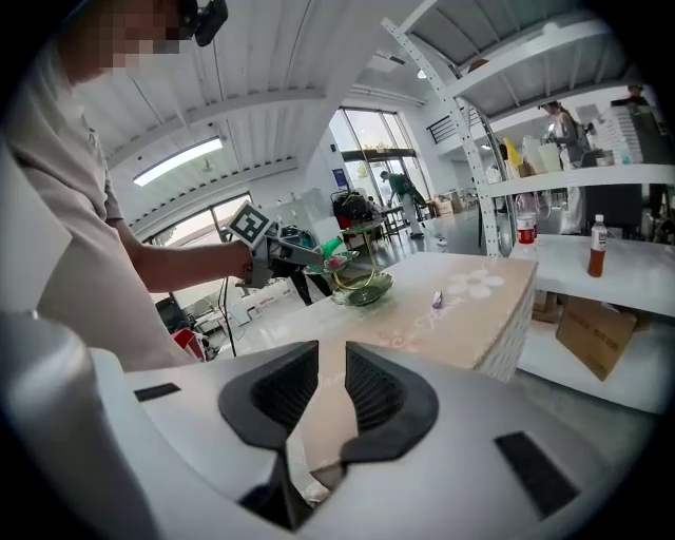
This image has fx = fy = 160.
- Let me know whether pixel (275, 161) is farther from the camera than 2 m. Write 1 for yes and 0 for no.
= 1
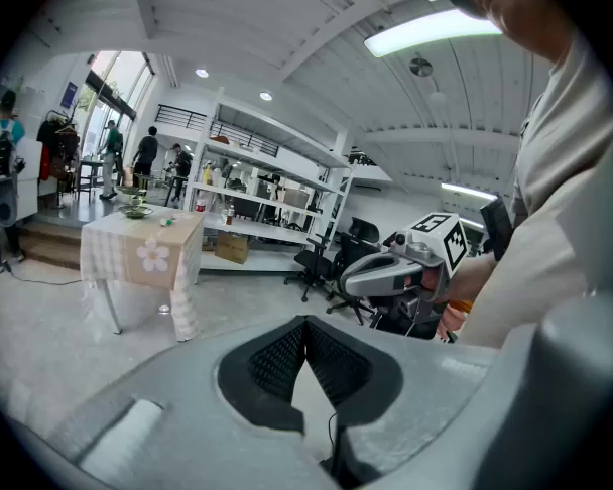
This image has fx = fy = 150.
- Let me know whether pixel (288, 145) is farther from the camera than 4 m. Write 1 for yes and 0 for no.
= 0
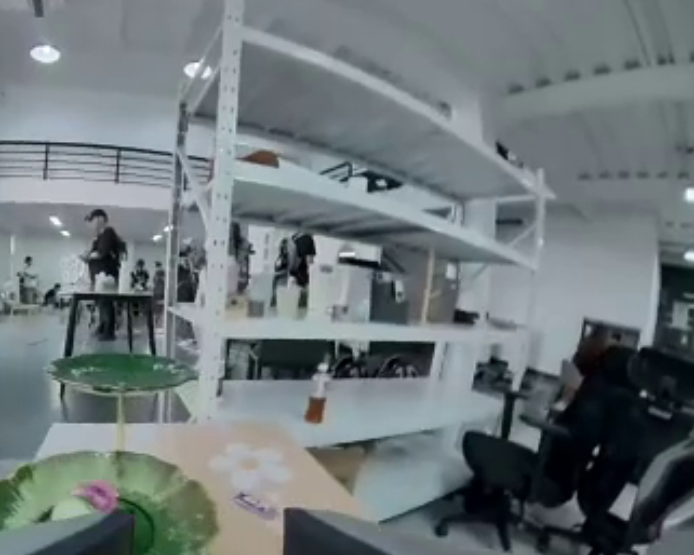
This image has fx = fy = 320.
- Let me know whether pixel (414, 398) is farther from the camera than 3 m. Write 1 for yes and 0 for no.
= 0
